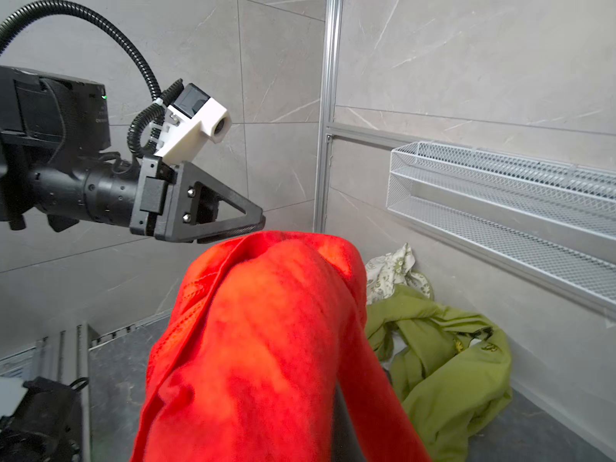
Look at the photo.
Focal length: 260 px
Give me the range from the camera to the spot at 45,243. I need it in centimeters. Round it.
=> about 55 cm
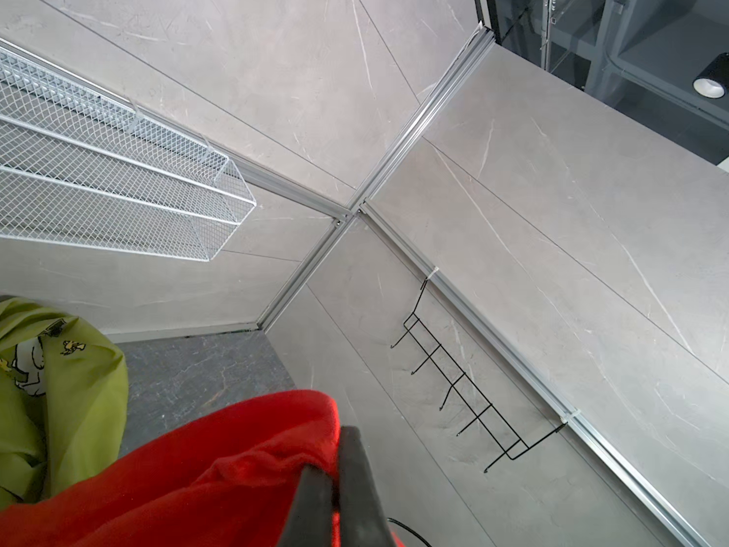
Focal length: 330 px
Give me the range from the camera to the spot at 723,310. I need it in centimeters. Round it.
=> about 60 cm
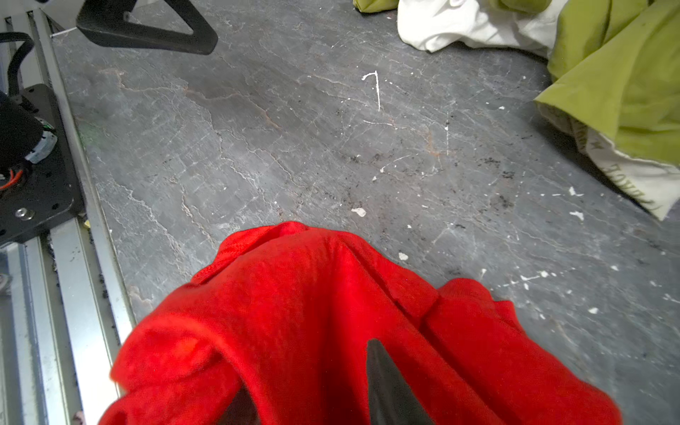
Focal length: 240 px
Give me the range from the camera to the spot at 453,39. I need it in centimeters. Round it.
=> about 31 cm
